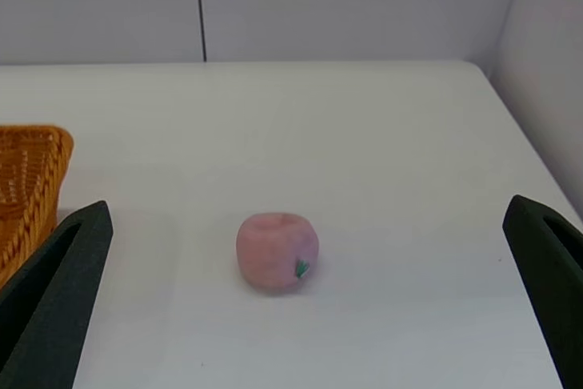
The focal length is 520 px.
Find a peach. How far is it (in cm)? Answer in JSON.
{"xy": [277, 240], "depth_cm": 36.9}
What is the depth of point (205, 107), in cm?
60.8
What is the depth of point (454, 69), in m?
0.660
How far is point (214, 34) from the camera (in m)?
0.686
